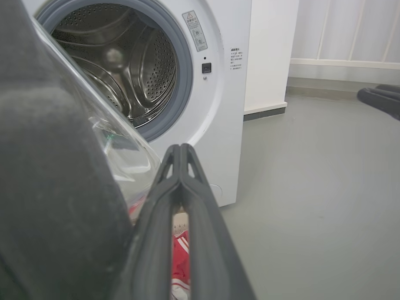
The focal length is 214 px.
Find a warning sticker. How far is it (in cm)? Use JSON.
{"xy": [194, 31], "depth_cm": 45.0}
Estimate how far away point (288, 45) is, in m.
1.160
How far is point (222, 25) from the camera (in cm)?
43.9
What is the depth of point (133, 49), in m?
0.781
